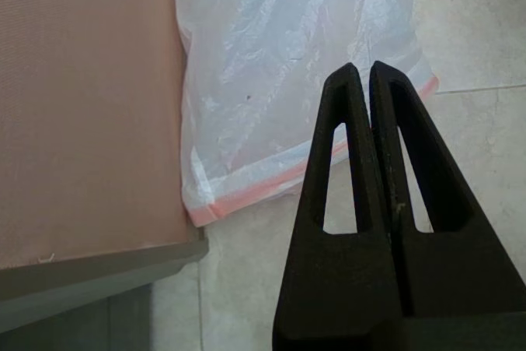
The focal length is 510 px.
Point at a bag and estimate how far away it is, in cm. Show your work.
Pixel: (294, 3)
Endpoints: (182, 39), (411, 26)
Apparent size = √((411 − 182)² + (39 − 26)²) = 229 px
True size ≈ 26.9 cm
Depth = focal length × true size / apparent size = 510 × 26.9 / 229 = 59.9 cm
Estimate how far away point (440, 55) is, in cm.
71.8
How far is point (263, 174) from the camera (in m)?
0.567
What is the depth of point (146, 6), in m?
0.513
